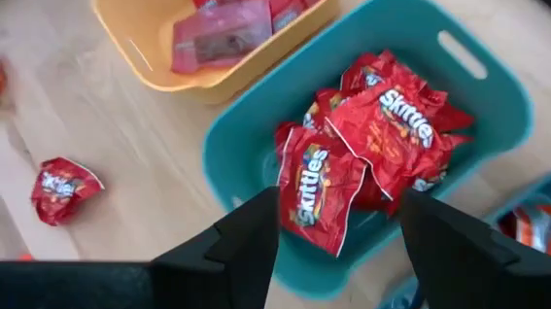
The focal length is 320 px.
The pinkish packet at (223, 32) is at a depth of 317 mm.
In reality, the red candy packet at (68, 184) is 63 mm wide.
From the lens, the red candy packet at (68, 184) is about 297 mm away.
